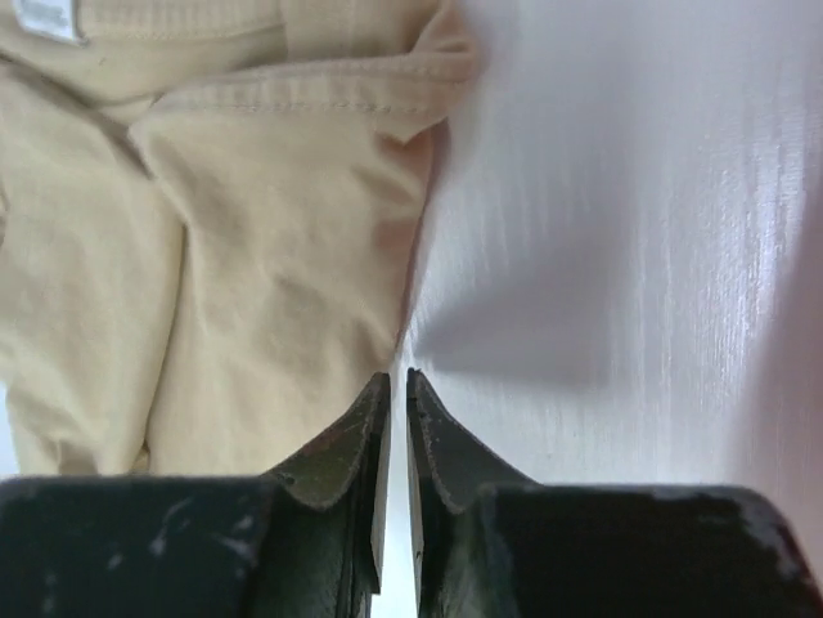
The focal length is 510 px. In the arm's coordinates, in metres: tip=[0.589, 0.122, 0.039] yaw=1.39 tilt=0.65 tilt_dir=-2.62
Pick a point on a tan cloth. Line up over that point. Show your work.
Tan cloth: at (192, 285)
Going straight down, the gripper lands at: (406, 374)
Error right in the picture ~ -0.083 m
Error up in the picture ~ 0.016 m
Picture right, in the arm's axes = (cos(yaw), sin(yaw)) = (cos(1.39), sin(1.39)) = (0.180, 0.984)
Picture up, in the arm's axes = (-sin(yaw), cos(yaw)) = (-0.984, 0.180)
Move = error right * picture right + error up * picture up = -0.083 * (0.180, 0.984) + 0.016 * (-0.984, 0.180) = (-0.031, -0.079) m
New position = tip + move = (0.589, 0.122) + (-0.031, -0.079) = (0.558, 0.043) m
Length of the move = sqrt((-0.031)**2 + (-0.079)**2) = 0.085 m
Lined up before the move (within 0.02 m)? 0.085 >= 0.02, so no
